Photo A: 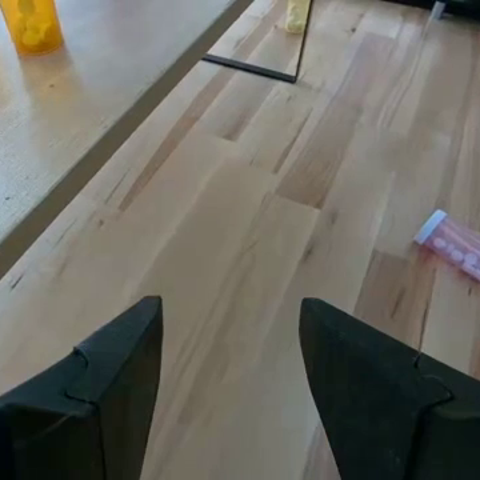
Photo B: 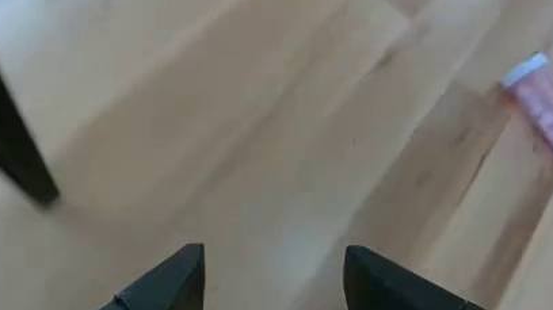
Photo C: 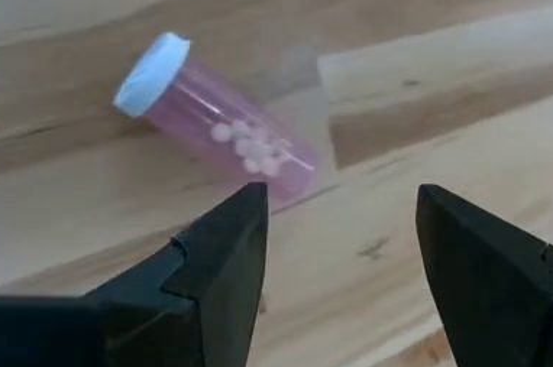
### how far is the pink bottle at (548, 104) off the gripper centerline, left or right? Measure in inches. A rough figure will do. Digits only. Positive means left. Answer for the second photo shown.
-7

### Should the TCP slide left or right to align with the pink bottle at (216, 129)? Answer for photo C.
left

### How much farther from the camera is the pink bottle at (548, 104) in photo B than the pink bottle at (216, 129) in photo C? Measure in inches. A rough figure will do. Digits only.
5

